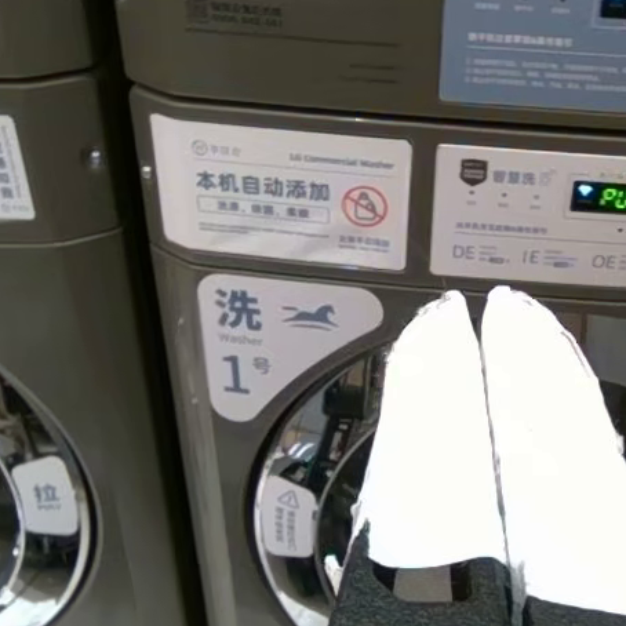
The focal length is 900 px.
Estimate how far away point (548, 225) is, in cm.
65.4
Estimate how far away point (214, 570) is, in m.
0.947
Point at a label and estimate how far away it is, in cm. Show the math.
Location: (273, 193)
Edges: (158, 181), (408, 206)
Span in the image = √((408 − 158)² + (206 − 181)²) = 251 px
True span ≈ 18.9 cm
Distance from the camera = focal length × true span ÷ span in the image = 900 × 18.9 ÷ 251 = 67.8 cm
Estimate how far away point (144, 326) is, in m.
0.814
